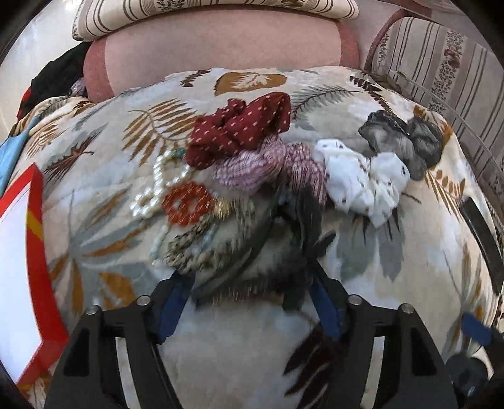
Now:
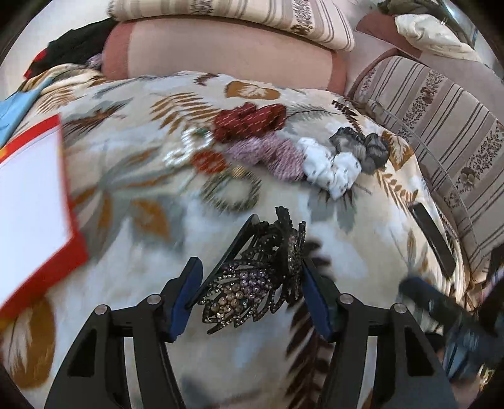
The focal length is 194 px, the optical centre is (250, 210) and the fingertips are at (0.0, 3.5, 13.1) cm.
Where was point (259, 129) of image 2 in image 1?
[251, 137]
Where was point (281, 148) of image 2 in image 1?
[291, 160]
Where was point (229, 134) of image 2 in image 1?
[210, 153]
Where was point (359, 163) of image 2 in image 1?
[406, 166]
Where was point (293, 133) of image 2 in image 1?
[310, 129]
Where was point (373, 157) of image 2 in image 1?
[423, 154]
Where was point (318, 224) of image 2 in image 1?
[353, 280]
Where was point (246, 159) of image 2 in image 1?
[243, 185]
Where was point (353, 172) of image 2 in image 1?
[399, 182]
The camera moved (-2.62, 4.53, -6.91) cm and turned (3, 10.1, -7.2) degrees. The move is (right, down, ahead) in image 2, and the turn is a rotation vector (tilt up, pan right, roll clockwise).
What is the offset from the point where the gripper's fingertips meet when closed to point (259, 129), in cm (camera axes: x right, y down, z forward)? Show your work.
Same point in image 1: (251, 137)
Lens distortion: small
With the camera's turn undone = (251, 137) rotated by (-3, -10.1, 7.2) degrees = (225, 146)
Disparity in x = 225 - 259 = -34 px
Pixels from centre = 225 - 250 = -25 px
Depth = (focal length * move right - pixels from centre * move ahead) / disparity = (194 * (-2.62) - (-25) * (-6.91)) / (-34) = (-508.28 - 172.75) / (-34) = -681.03 / (-34) = 20.0 cm
Right of the camera: about 0.9 cm
Down from the camera: about -8.9 cm
From the fingertips = (right, down, depth) - fingertips = (0.9, -8.9, 20.0) - (0.0, 3.5, 13.1) = (0.9, -12.4, 6.9) cm
Between the fingers? no
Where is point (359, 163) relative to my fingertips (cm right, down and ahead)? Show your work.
Same point in image 1: (406, 166)
Lens distortion: too large to triangulate
Depth: about 21.4 cm
Right of the camera: about 13.8 cm
Down from the camera: about -6.1 cm
From the fingertips = (right, down, depth) - fingertips = (13.8, -6.1, 21.4) - (0.0, 3.5, 13.1) = (13.8, -9.6, 8.3) cm
Between the fingers? no
